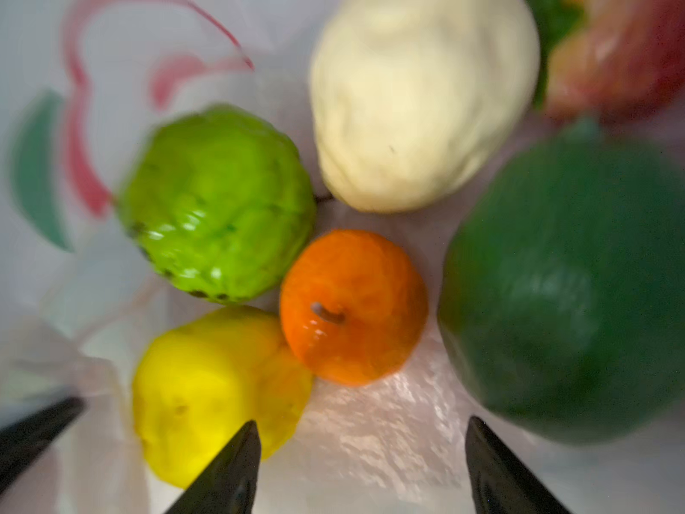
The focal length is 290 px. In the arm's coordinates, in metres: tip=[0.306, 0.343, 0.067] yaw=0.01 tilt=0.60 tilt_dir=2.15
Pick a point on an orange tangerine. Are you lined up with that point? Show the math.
Orange tangerine: at (354, 306)
Where the gripper would land, going straight down: (391, 378)
Error right in the image ≈ 0.000 m
Error up in the image ≈ 0.039 m
Image right, in the arm's axes = (cos(yaw), sin(yaw)) = (cos(0.01), sin(0.01)) = (1.000, 0.010)
Image up, in the arm's axes = (-sin(yaw), cos(yaw)) = (-0.010, 1.000)
Move = error right * image right + error up * image up = 0.000 * (1.000, 0.010) + 0.039 * (-0.010, 1.000) = (0.000, 0.039) m
Target = tip + move = (0.306, 0.343) + (0.000, 0.039) = (0.306, 0.382) m
Length of the move = sqrt(0.000^2 + 0.039^2) = 0.039 m
Lined up (within 0.02 m)? 0.039 >= 0.02, so no
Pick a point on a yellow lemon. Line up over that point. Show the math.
Yellow lemon: at (215, 391)
Where the gripper would land, going straight down: (391, 378)
Error right in the image ≈ -0.049 m
Error up in the image ≈ 0.010 m (measured parallel to the ground, though from here the point appears below the landing spot)
Image right, in the arm's axes = (cos(yaw), sin(yaw)) = (cos(0.01), sin(0.01)) = (1.000, 0.010)
Image up, in the arm's axes = (-sin(yaw), cos(yaw)) = (-0.010, 1.000)
Move = error right * image right + error up * image up = -0.049 * (1.000, 0.010) + 0.010 * (-0.010, 1.000) = (-0.049, 0.010) m
Target = tip + move = (0.306, 0.343) + (-0.049, 0.010) = (0.257, 0.353) m
Length of the move = sqrt((-0.049)^2 + 0.010^2) = 0.050 m
Lined up before moving (within 0.02 m)? 0.050 >= 0.02, so no
